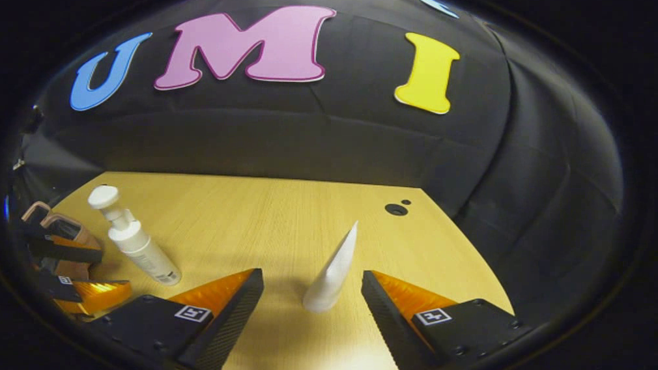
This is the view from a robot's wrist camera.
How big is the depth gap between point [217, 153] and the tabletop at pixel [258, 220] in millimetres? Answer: The camera's distance to point [217, 153] is greater than its distance to the tabletop at pixel [258, 220] by 116 mm.
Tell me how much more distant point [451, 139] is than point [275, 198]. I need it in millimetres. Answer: Taking point [275, 198] as the reference, point [451, 139] is farther away by 72 mm.
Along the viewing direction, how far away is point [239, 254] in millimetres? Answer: Looking through the camera, point [239, 254] is about 258 mm away.
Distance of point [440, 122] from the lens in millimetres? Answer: The camera sees point [440, 122] at a depth of 458 mm.
